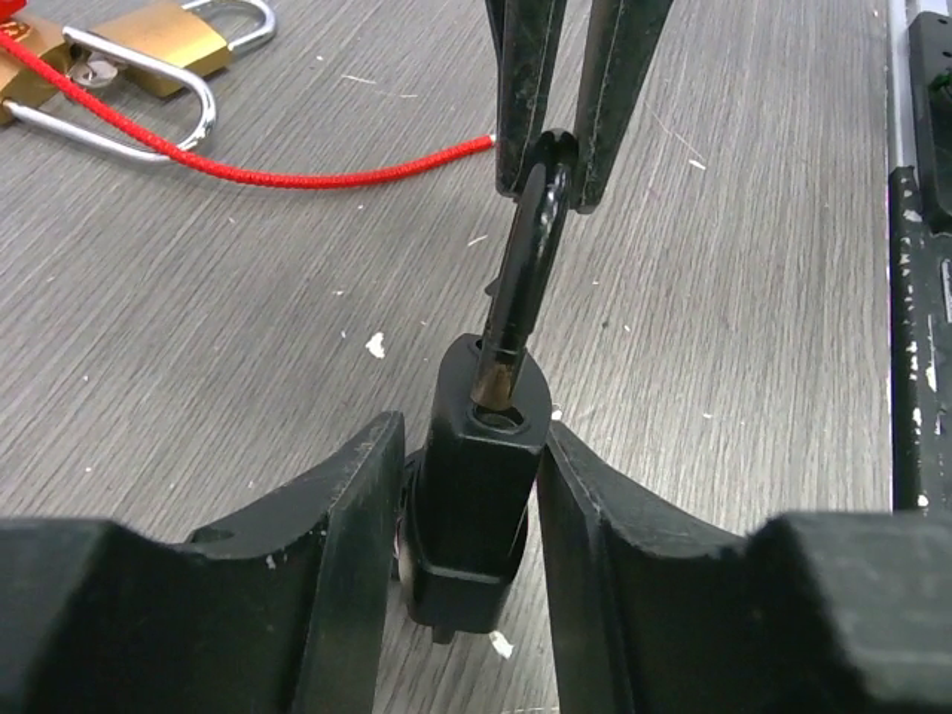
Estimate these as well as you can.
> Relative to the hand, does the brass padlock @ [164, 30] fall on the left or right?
Left.
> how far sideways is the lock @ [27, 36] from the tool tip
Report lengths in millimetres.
Left: 192 millimetres.
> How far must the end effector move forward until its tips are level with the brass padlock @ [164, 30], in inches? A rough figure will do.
8 inches.
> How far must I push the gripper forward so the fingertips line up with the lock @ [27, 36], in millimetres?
184 millimetres.
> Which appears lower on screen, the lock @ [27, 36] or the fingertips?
The fingertips.
